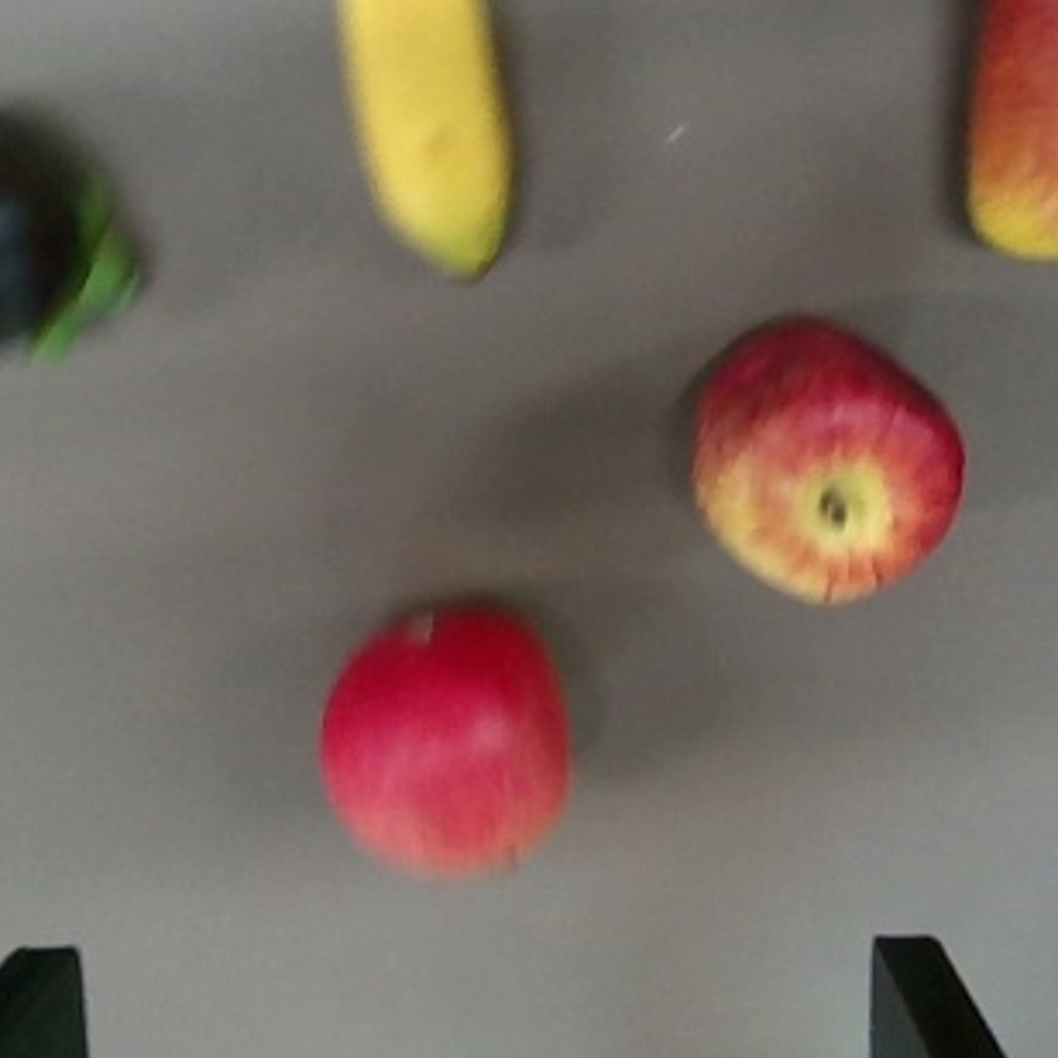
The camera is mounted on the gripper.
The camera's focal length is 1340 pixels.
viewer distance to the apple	34.0 centimetres
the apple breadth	7.7 centimetres
